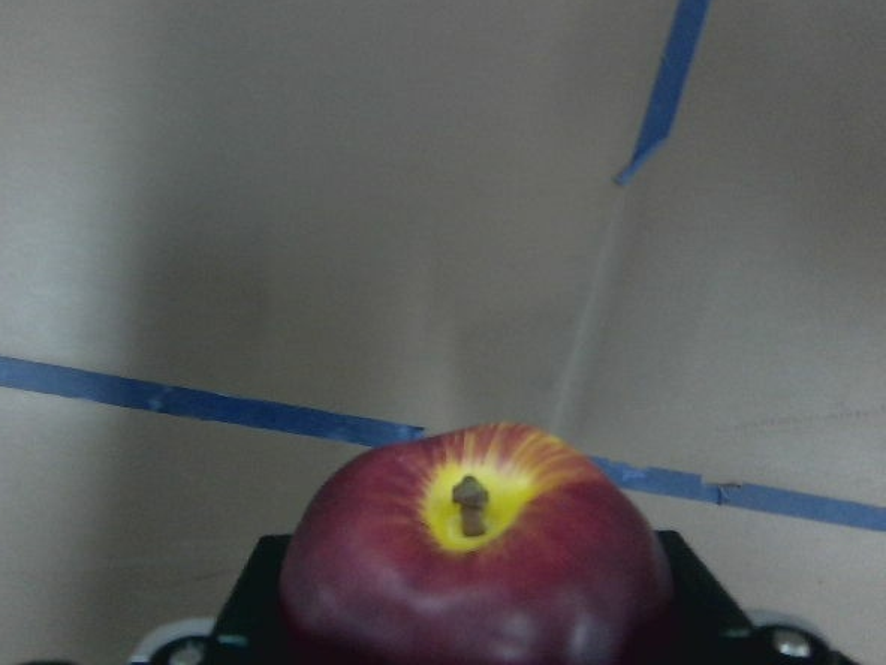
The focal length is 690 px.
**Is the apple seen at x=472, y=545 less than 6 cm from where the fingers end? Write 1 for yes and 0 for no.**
1

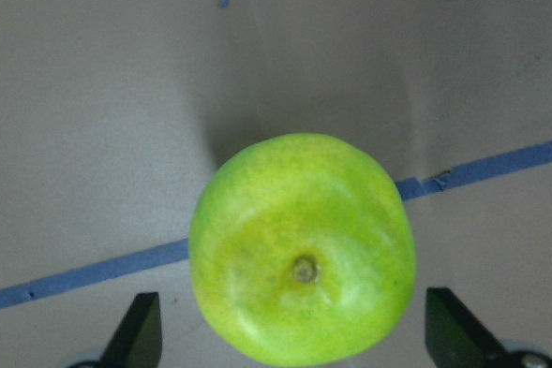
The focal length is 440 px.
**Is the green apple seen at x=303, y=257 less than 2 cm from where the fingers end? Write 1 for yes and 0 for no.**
0

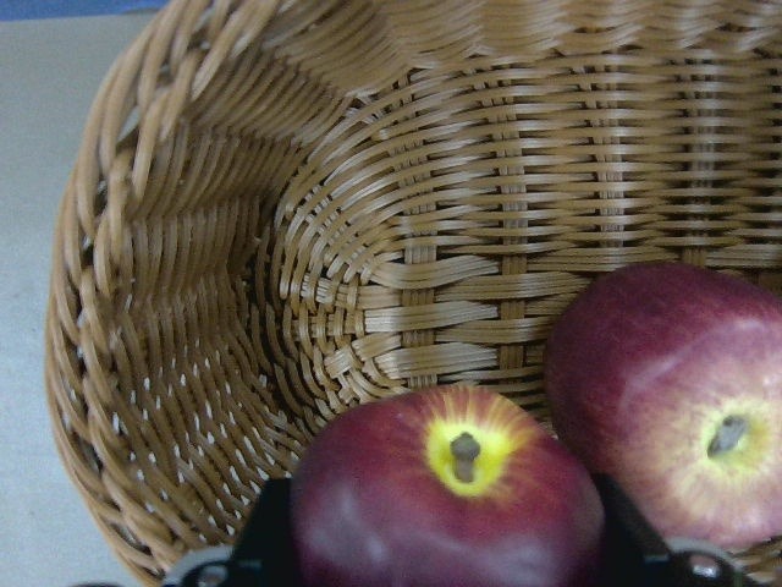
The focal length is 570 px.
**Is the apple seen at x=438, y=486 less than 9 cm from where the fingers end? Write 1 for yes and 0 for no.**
1

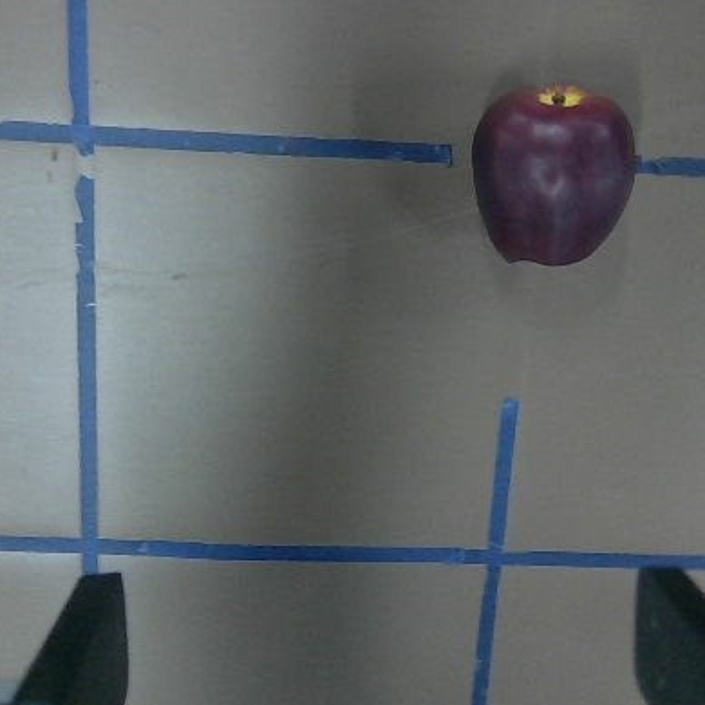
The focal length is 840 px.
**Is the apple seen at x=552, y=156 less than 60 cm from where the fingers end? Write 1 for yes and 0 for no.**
1

